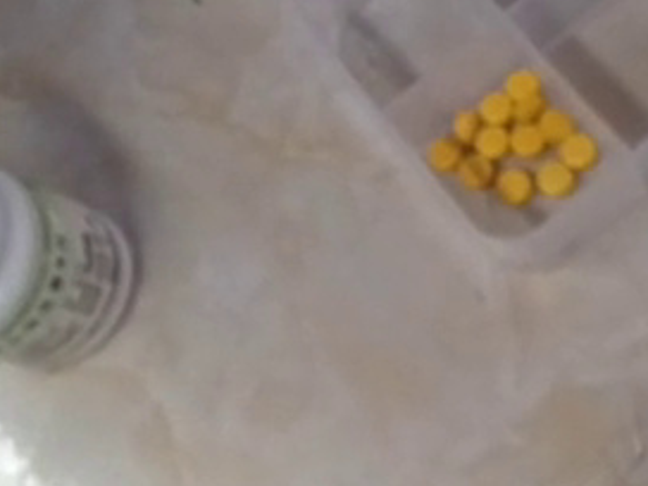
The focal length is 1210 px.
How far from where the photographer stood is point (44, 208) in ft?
0.63

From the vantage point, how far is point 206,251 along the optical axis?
0.21 m

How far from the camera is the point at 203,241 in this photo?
21.3 centimetres

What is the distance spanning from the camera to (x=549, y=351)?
0.19 metres

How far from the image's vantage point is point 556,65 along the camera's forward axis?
201mm

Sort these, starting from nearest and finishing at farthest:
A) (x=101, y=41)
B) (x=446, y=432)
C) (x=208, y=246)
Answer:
1. (x=446, y=432)
2. (x=208, y=246)
3. (x=101, y=41)

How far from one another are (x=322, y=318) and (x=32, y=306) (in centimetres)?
4.7

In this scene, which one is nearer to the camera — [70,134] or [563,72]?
[563,72]

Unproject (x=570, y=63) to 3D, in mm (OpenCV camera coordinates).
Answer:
(41, -30, 200)

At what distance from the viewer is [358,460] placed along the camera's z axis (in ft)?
0.64

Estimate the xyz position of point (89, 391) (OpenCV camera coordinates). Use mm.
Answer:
(-41, 26, 213)

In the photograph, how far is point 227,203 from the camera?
0.702ft

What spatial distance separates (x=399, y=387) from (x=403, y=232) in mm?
26

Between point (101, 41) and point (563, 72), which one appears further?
point (101, 41)

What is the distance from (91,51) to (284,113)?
44mm

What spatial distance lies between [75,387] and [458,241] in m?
0.07

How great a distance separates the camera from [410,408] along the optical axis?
0.19 meters

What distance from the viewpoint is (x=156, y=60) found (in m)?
0.23

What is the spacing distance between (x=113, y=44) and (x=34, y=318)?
0.211 feet

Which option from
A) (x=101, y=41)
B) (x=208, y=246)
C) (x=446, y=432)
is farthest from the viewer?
(x=101, y=41)

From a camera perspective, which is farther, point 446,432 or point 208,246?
point 208,246

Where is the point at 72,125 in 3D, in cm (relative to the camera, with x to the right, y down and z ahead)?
(-4.8, -2.2, 23.0)
